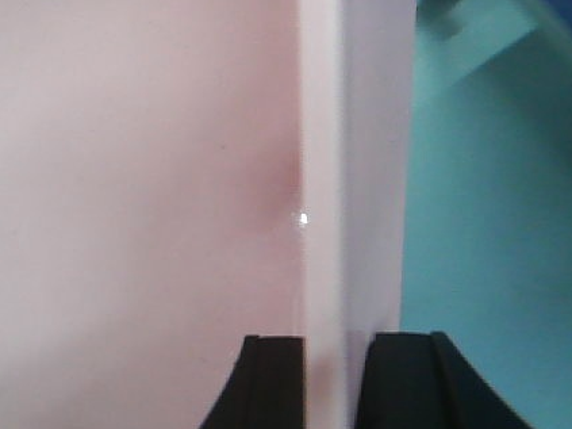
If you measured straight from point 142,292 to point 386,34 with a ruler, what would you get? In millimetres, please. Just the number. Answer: 103
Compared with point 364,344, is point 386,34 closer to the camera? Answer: no
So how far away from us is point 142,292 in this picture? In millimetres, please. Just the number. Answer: 203
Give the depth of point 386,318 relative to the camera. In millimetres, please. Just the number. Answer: 157
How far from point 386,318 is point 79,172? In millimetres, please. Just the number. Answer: 105
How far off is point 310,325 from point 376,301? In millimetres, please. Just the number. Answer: 48
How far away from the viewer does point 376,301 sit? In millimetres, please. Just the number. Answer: 145
